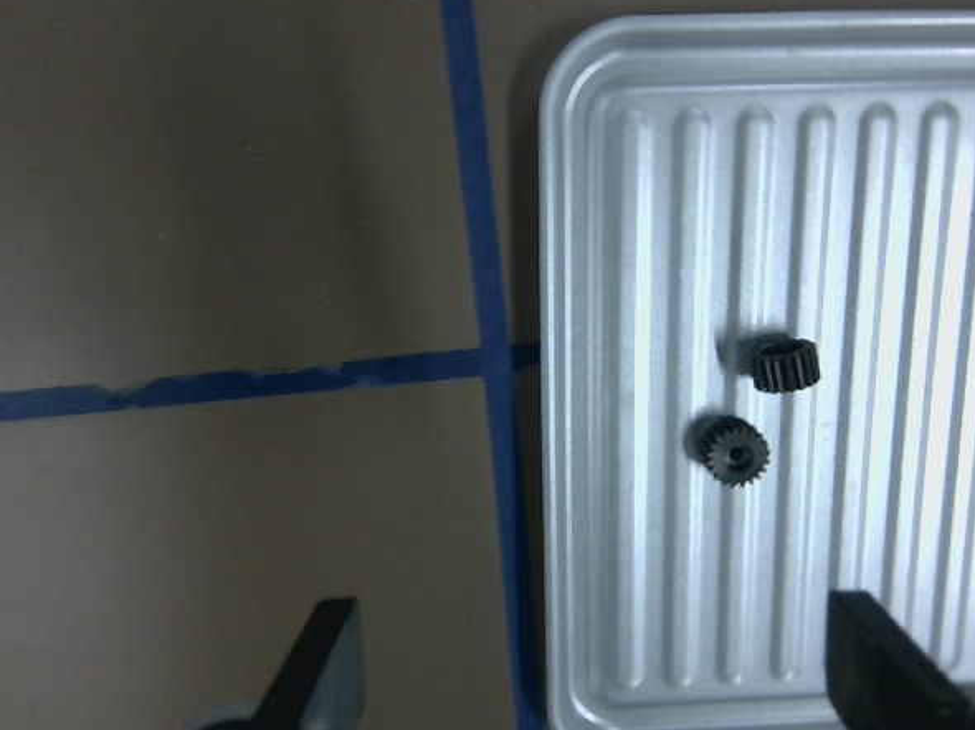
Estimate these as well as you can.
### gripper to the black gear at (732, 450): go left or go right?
Right.

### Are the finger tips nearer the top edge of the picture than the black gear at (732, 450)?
No.

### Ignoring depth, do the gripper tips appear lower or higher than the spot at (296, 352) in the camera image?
Lower.

